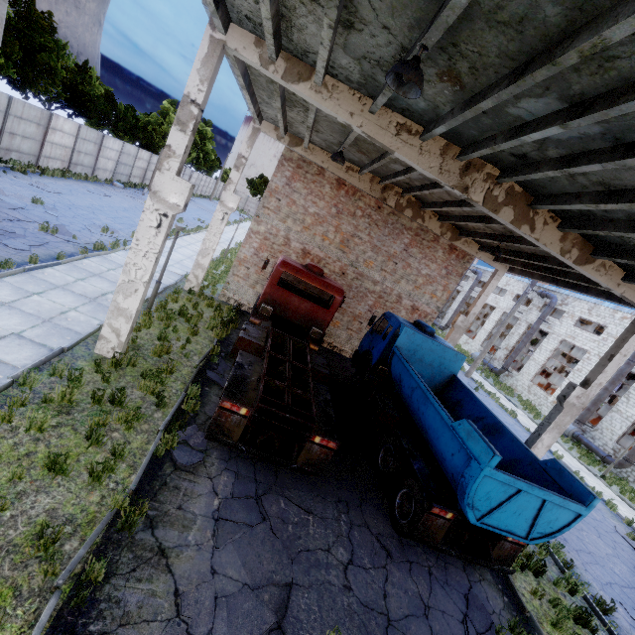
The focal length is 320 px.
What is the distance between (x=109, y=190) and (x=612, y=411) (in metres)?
43.2

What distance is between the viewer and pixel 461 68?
4656 mm

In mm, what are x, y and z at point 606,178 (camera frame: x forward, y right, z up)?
(5637, 5135, 2475)

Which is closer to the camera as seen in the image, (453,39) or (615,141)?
(453,39)

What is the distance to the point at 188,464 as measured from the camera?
6.33 m

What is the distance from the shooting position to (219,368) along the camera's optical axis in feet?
33.3

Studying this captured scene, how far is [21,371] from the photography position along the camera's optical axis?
6371mm

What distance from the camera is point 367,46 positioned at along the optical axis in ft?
16.8

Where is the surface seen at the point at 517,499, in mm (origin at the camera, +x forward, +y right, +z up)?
(6363, 4007, -3649)

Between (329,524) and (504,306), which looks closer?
(329,524)

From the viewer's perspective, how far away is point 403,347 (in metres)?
11.4

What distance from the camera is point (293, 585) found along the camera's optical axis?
5.31 metres

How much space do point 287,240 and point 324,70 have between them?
929 cm

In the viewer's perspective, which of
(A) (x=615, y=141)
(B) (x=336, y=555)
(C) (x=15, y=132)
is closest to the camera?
(A) (x=615, y=141)

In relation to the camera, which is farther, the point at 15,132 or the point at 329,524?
the point at 15,132

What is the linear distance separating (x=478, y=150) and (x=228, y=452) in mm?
8395

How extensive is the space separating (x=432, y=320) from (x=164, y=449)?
46.9 feet

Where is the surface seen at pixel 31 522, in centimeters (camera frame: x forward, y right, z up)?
(445, -401, -287)

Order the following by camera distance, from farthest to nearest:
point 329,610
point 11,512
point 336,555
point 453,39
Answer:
point 336,555 > point 329,610 > point 11,512 > point 453,39

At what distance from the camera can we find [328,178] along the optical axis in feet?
47.2

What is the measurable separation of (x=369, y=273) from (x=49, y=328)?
12.5 m

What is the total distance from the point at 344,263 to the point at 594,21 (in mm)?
12688

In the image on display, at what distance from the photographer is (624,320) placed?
2653 centimetres
